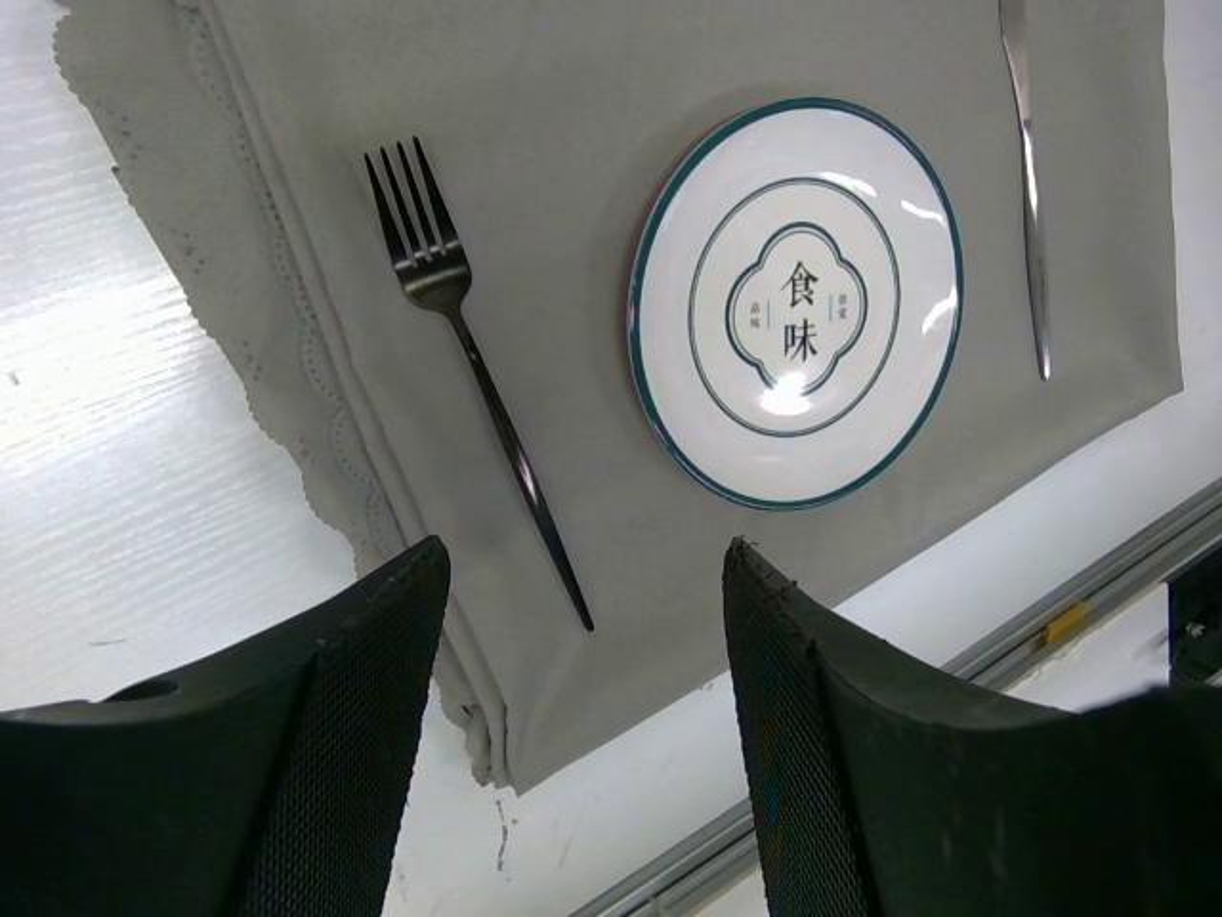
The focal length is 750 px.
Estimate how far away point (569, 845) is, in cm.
38.3
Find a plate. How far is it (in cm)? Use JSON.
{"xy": [795, 304], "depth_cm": 34.6}
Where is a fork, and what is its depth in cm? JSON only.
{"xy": [430, 266], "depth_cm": 27.8}
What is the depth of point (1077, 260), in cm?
41.4
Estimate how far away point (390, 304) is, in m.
0.28
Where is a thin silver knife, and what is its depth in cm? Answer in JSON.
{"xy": [1024, 104], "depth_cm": 37.5}
